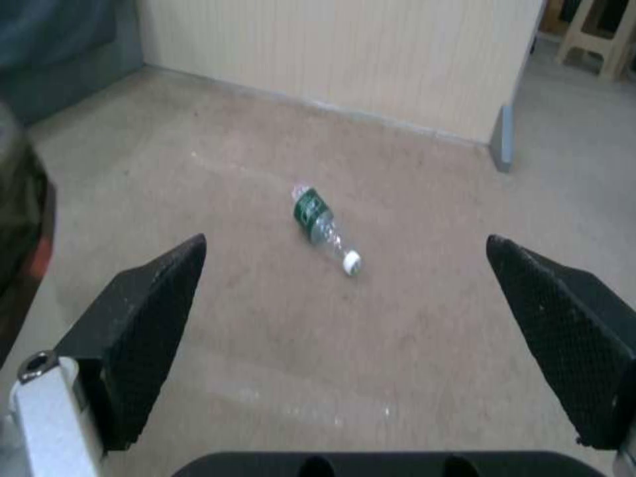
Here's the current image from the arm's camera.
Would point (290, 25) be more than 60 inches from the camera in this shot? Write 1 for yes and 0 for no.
0
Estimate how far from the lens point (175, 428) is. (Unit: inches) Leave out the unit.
14.4
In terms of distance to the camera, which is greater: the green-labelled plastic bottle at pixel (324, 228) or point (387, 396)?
green-labelled plastic bottle at pixel (324, 228)
